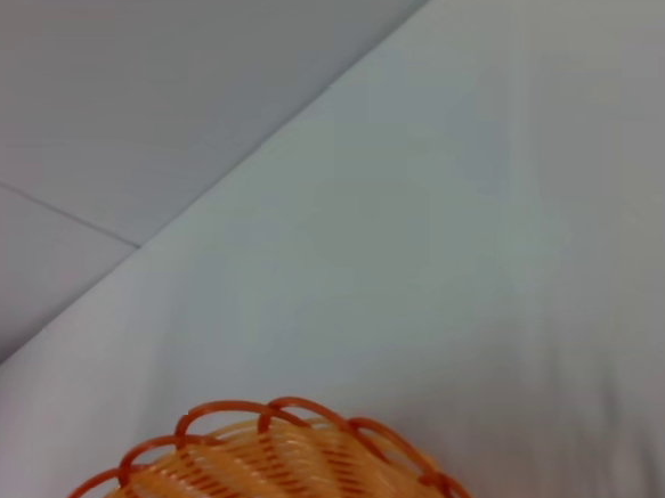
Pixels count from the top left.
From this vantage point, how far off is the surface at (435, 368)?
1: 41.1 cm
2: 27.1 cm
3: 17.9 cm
2
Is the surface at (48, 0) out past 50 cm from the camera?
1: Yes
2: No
2
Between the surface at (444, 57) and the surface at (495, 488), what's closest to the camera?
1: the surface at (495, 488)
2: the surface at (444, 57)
1
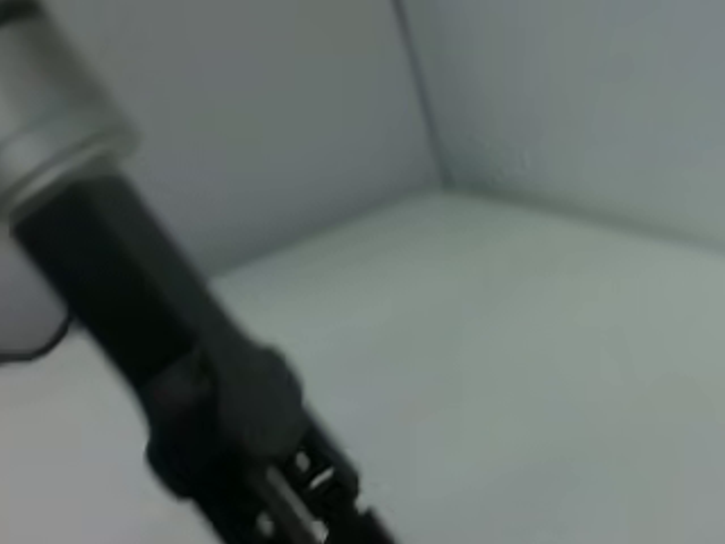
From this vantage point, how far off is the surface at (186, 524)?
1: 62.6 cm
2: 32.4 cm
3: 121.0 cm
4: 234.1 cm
1
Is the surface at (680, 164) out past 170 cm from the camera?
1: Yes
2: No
2
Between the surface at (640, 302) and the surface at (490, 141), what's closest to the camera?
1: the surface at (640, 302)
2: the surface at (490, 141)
1
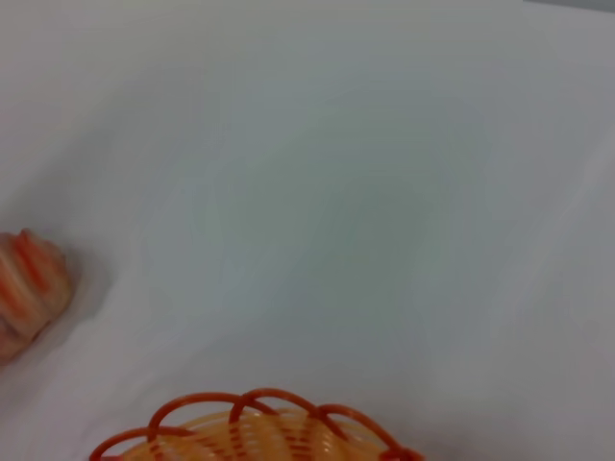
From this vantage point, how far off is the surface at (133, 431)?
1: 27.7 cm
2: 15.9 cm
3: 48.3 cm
1
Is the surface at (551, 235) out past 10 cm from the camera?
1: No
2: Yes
2
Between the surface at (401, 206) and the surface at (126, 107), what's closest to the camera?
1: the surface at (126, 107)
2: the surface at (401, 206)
2
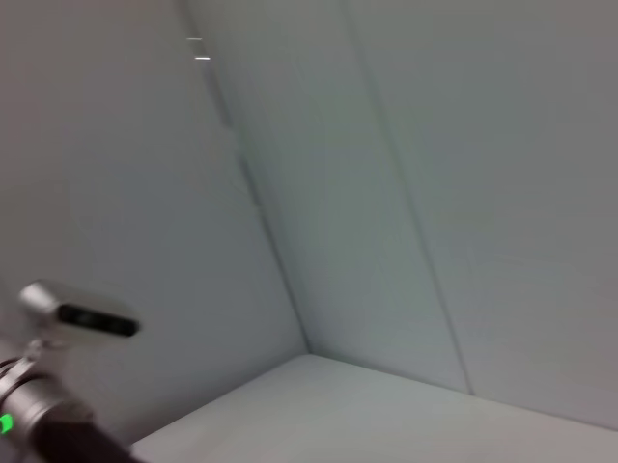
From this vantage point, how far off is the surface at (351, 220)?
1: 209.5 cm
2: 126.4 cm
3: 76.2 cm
3
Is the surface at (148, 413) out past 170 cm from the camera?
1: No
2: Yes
1
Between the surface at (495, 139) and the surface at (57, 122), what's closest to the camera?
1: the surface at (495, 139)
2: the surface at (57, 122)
1
